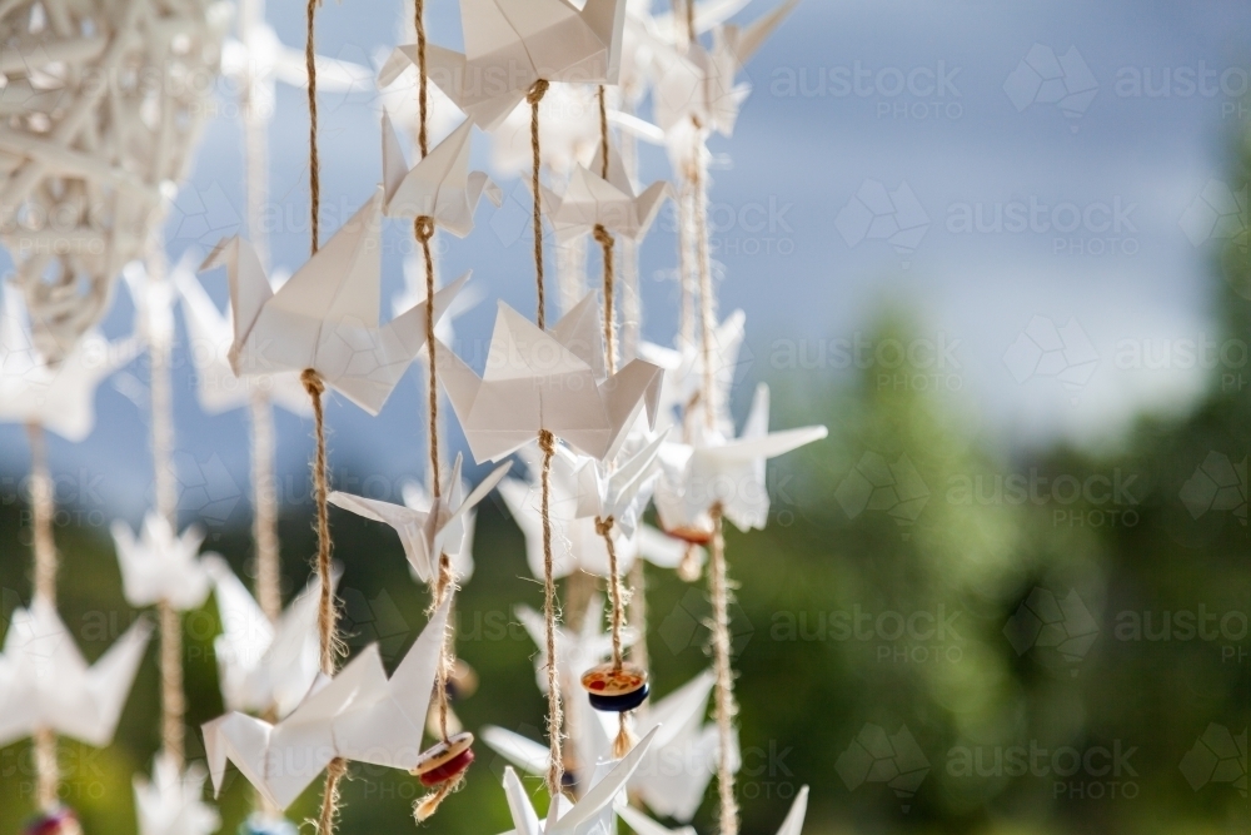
From the viewpoint of this photo, the point at column 128, row 21 is 0.64 m away.
In camera coordinates, the white paper crane seen at column 327, row 314 has a depth of 0.51 m.
The point at column 299, row 331 sits 0.50 m from the camera.
The point at column 357, row 379 is at a depth of 0.51 m.
The point at column 573, row 35 appears at a camera distance of 0.52 m.
